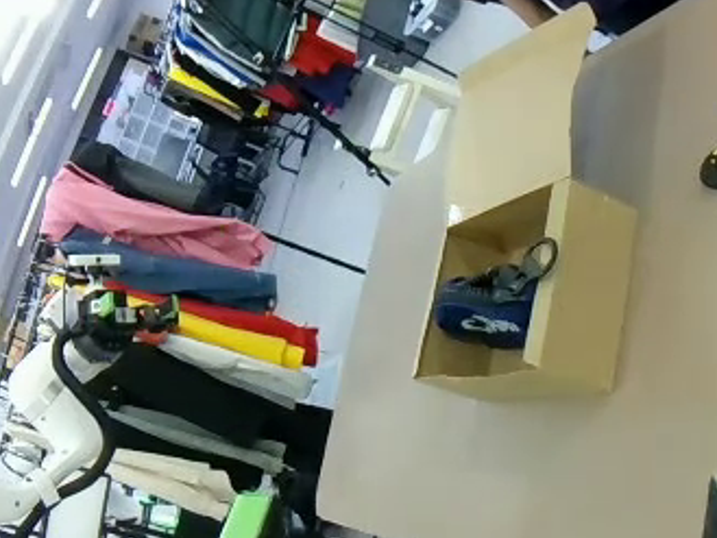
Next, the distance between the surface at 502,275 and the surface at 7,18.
5.11 m.

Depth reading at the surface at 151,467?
2.21 m.

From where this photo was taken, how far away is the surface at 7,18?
4.81 m.

